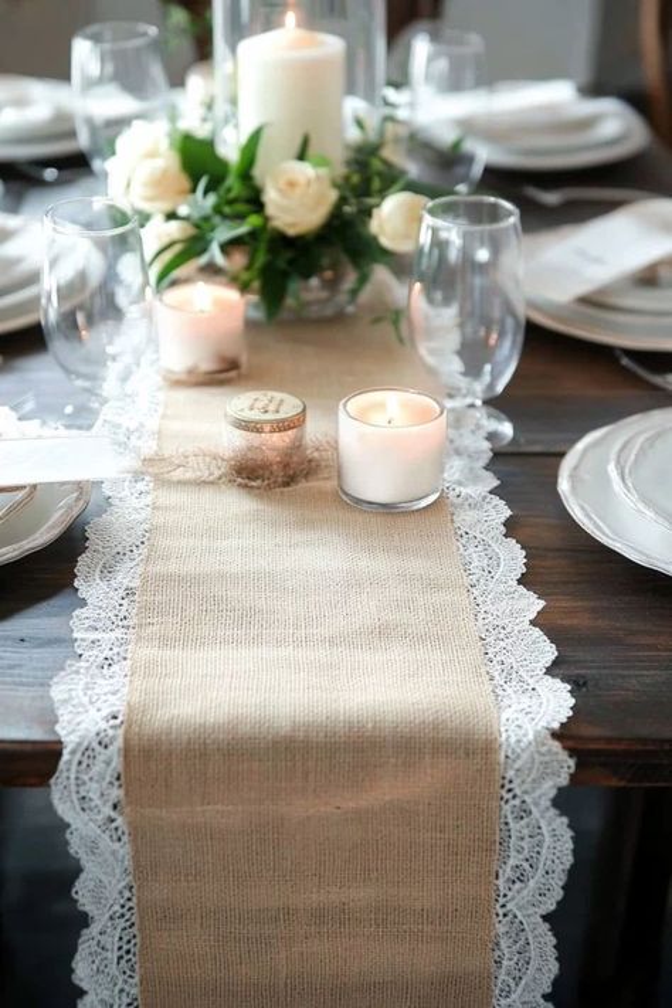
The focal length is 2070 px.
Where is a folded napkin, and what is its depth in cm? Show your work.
Position in the image: (501, 102)
Endpoints: (421, 112), (577, 92)
Apparent span = √((577 − 421)² + (112 − 92)²) = 157 px
Real span ≈ 14.1 cm
Depth = focal length × real span ÷ apparent span = 2070 × 14.1 ÷ 157 = 185.9 cm
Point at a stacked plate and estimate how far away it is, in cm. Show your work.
Position in the image: (542, 126)
Endpoints: (423, 126), (650, 132)
Apparent span = √((650 − 423)² + (132 − 126)²) = 227 px
Real span ≈ 19.8 cm
Depth = focal length × real span ÷ apparent span = 2070 × 19.8 ÷ 227 = 180.6 cm
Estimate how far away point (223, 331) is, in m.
1.358
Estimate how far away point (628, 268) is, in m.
1.461
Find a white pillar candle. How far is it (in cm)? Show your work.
Position in the image: (292, 92)
Endpoints: (289, 12), (294, 156)
Apparent span = √((294 − 289)² + (156 − 12)²) = 144 px
Real span ≈ 10.1 cm
Depth = focal length × real span ÷ apparent span = 2070 × 10.1 ÷ 144 = 145.2 cm
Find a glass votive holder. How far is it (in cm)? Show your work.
Position in the image: (392, 448)
Endpoints: (389, 509), (394, 389)
Apparent span = √((394 − 389)² + (509 − 389)²) = 120 px
Real span ≈ 7.2 cm
Depth = focal length × real span ÷ apparent span = 2070 × 7.2 ÷ 120 = 124.2 cm
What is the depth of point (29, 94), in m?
1.869
